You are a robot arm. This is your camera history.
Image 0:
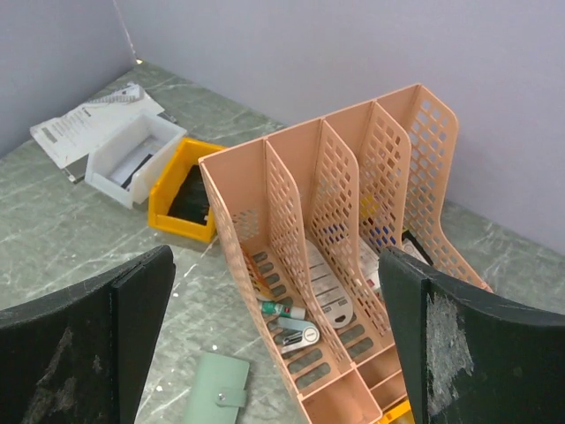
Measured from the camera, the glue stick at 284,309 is 21.8 inches away.
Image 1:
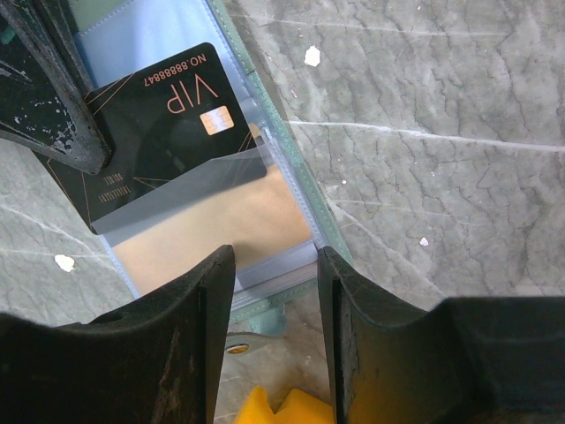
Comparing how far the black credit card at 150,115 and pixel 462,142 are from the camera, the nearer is the black credit card at 150,115.
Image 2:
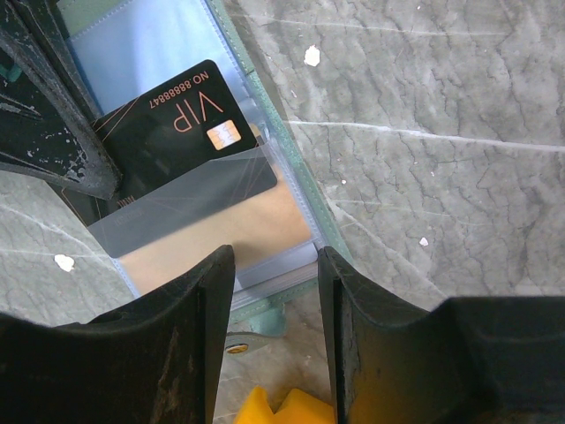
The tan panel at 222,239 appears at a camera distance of 5.9 inches.
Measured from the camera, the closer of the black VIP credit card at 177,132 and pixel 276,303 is the black VIP credit card at 177,132.
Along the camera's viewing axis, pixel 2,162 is 4.9 inches out.
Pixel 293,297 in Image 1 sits 6.4 inches from the camera.
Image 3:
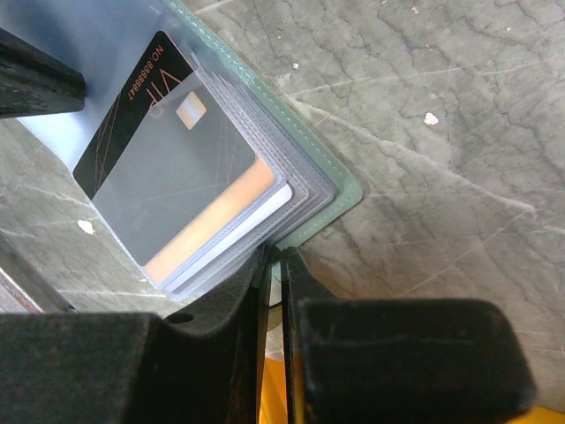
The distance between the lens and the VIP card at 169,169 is 5.2 inches.
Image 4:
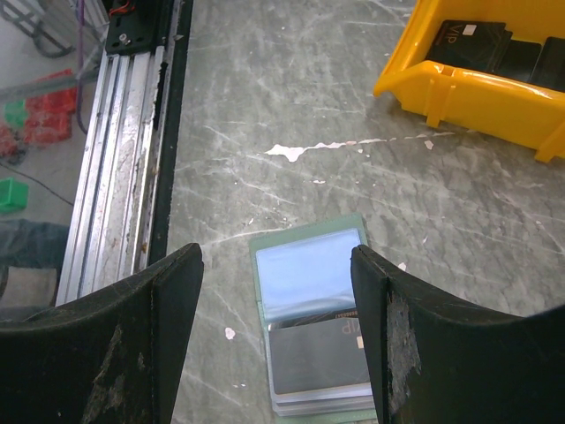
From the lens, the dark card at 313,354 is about 10.5 inches away.
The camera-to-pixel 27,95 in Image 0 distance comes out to 29.8 inches.
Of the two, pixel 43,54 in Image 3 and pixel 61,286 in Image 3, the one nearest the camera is pixel 43,54 in Image 3.
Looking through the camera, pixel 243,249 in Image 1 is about 5.9 inches away.
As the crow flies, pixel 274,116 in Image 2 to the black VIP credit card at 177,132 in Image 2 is 1.6 inches.
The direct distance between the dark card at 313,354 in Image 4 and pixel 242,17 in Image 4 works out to 14.6 inches.
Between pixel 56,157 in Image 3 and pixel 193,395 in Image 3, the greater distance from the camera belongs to pixel 56,157 in Image 3.
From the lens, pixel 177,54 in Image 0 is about 33.6 inches away.
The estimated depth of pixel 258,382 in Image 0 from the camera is 20.3 inches.
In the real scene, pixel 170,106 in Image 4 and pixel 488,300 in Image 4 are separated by 14.6 inches, point to point.
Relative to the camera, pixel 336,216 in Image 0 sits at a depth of 20.3 inches.
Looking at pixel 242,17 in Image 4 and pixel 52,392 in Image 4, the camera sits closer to pixel 52,392 in Image 4.
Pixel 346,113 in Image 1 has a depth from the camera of 5.9 inches.
